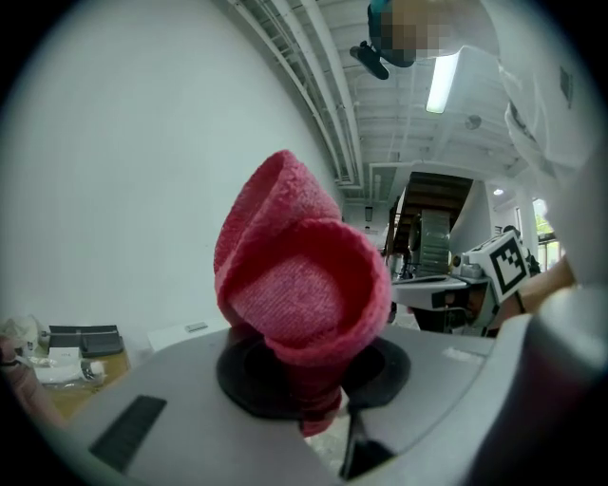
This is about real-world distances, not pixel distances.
The spot at pixel x=285, y=130 and the spot at pixel x=432, y=183 sit about 2.82 m from each other.
In this image, the depth of the spot at pixel x=178, y=186 is roughly 0.48 m.
How much farther the spot at pixel x=426, y=193 is than the spot at pixel x=420, y=222 from the camera: 0.34 m.
The camera sees the spot at pixel x=376, y=216 at a depth of 4.24 m.
Seen from the camera, the spot at pixel x=189, y=336 lies at a depth of 0.38 m.
